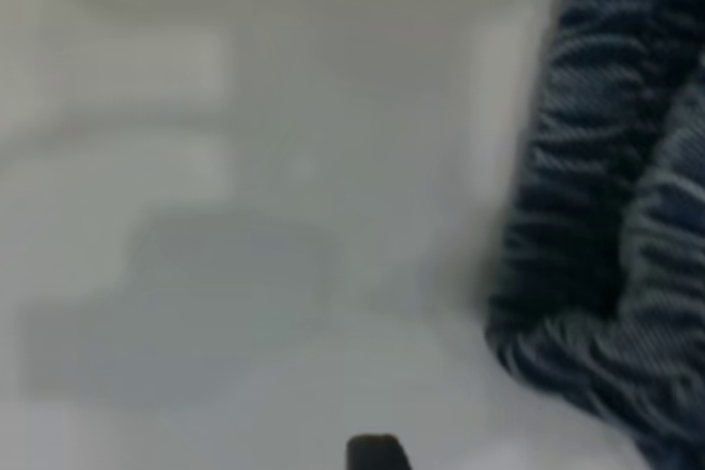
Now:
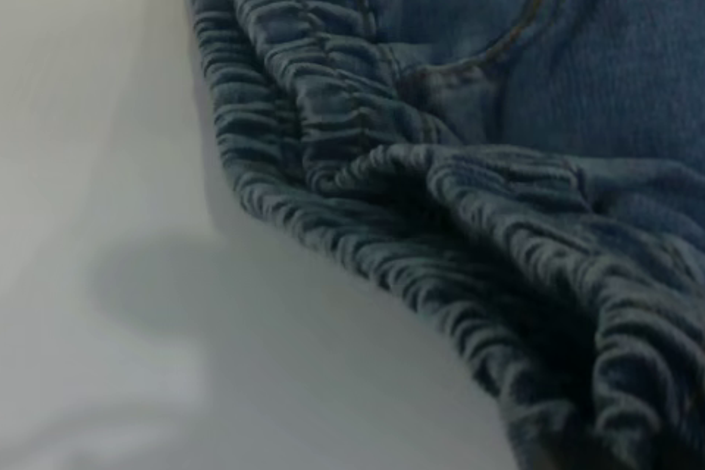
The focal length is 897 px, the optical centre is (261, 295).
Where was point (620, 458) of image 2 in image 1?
on the gripper
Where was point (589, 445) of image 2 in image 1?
on the gripper
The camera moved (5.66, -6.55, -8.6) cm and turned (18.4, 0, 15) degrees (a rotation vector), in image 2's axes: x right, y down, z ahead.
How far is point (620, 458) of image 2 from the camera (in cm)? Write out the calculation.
In image 1: it moves with the camera, so can't triangulate
Estimated depth ≈ 11.3 cm
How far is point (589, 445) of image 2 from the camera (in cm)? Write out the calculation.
In image 1: it moves with the camera, so can't triangulate
Estimated depth ≈ 11.8 cm
